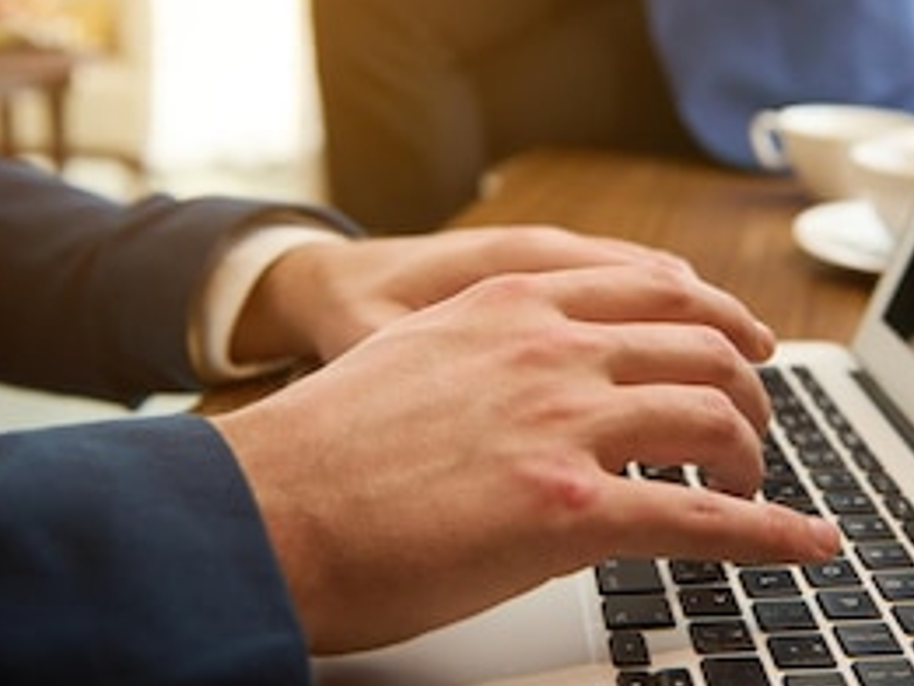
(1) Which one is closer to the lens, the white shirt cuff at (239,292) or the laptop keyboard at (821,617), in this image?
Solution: The laptop keyboard.
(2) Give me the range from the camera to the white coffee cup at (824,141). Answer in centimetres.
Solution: 85.8 centimeters.
